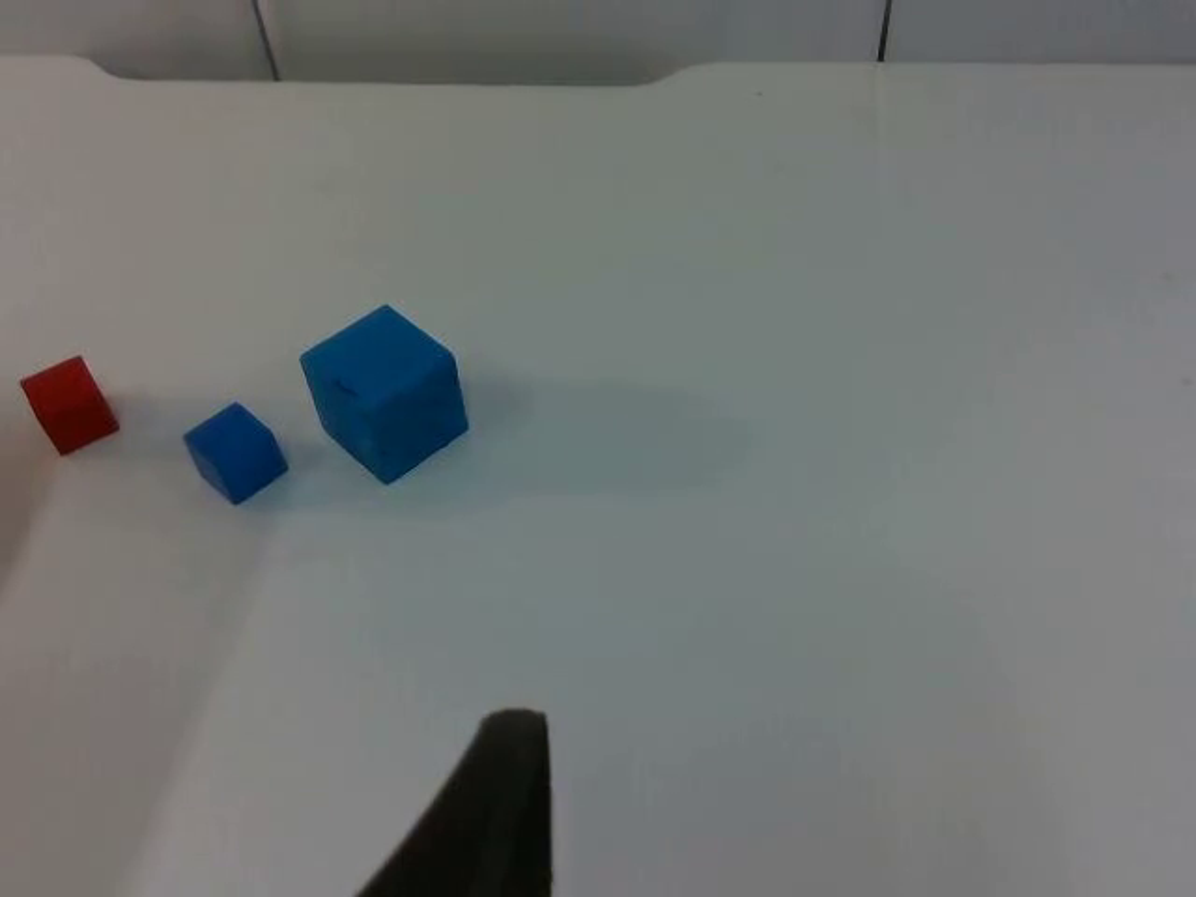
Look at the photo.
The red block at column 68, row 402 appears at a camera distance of 52 cm.
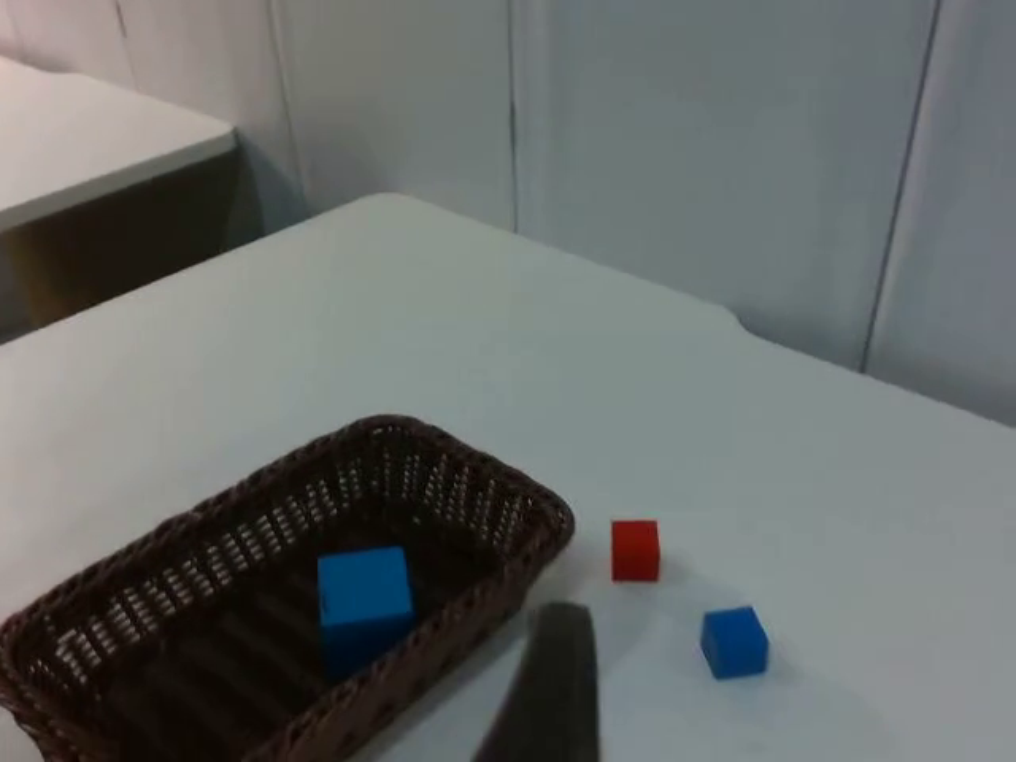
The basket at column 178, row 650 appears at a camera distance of 57 cm.
